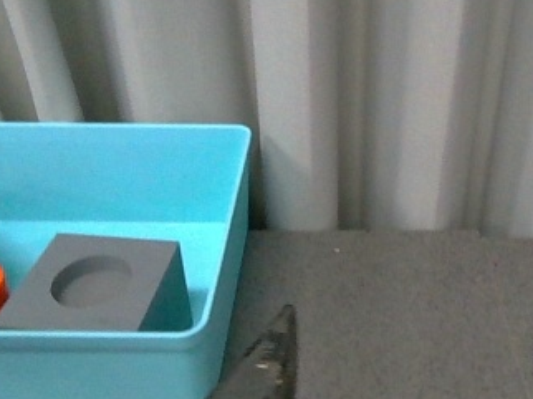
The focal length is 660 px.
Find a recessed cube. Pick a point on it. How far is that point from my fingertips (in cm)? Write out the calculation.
Where the fingertips would meet: pixel (402, 323), depth ≈ 10.0 cm
Recessed cube: pixel (90, 282), depth ≈ 44.1 cm
Forward = object depth - fingertip depth = 44.1 - 10.0 = 34.1 cm
Right of the fingertips ≈ -18.3 cm
Down from the fingertips ≈ 4.9 cm
Straight-line distance = sqrt(forward^2 + right^2 + down^2) = sqrt(34.1^2 + (-18.3)^2 + 4.9^2) = 39.0 cm
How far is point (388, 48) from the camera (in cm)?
54.8
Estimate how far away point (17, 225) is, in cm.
60.0
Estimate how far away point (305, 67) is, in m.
0.52
